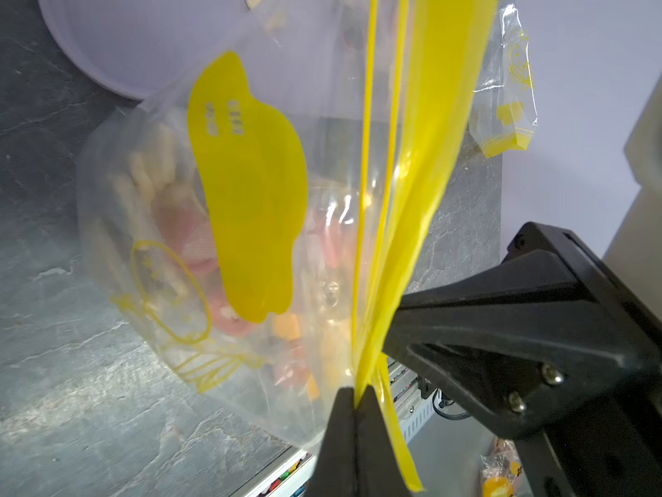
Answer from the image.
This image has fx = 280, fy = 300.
The distance between the lens and the spot at [133, 372] is 19.0 cm.
Comparing the spot at [590, 219] with the spot at [75, 421], the object at greater depth is the spot at [590, 219].
Along the camera's viewing axis, the spot at [68, 176] is 16.2 cm out.
